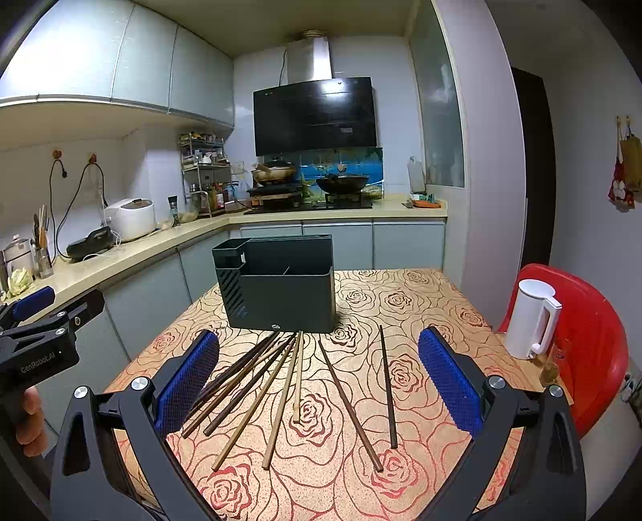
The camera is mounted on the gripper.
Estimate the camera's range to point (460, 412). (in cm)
6.5cm.
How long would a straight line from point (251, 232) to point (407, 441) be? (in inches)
51.1in.
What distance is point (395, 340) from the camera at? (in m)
0.394m.
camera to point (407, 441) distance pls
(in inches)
8.2in.
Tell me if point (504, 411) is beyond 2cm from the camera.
Yes.
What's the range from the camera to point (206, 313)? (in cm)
52.5cm.
